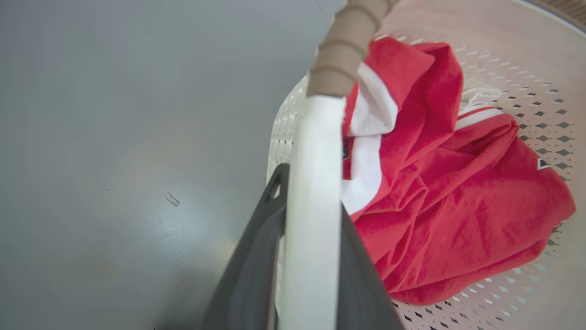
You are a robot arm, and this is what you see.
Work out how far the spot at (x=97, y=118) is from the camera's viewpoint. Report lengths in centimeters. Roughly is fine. About 28 centimeters.
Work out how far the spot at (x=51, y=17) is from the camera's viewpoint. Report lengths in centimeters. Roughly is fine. About 24 centimeters.
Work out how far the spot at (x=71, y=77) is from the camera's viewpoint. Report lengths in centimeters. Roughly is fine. About 26 centimeters.
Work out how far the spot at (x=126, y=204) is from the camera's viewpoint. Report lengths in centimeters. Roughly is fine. About 28 centimeters.
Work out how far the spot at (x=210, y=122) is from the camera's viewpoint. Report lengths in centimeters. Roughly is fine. About 32 centimeters.
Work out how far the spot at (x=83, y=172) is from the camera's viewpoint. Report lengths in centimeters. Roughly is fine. About 27 centimeters.
